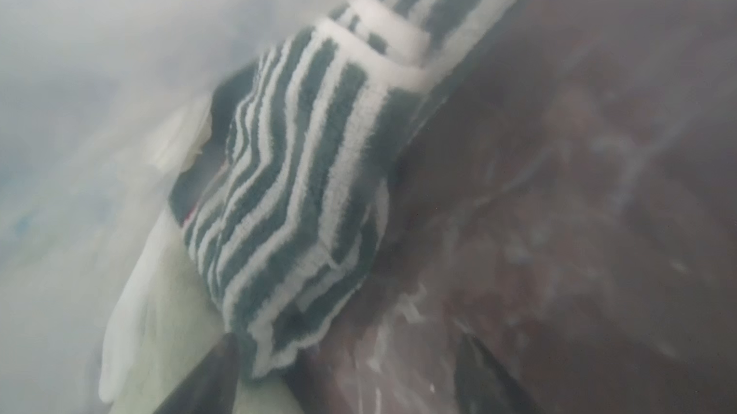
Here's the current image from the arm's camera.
Q1. You're trying to reach the towel at pixel (280, 192). Move left or right?
A1. left

Q2. How far ahead of your fingertips is the towel at pixel (280, 192), counting only the way the gripper faces, in centimeters?
A2. 3.9

Q3. What's the image-vertical offset of the towel at pixel (280, 192) from the gripper's line in the wrist camera, in centimeters? Use signs: + is down.
A3. -2.5

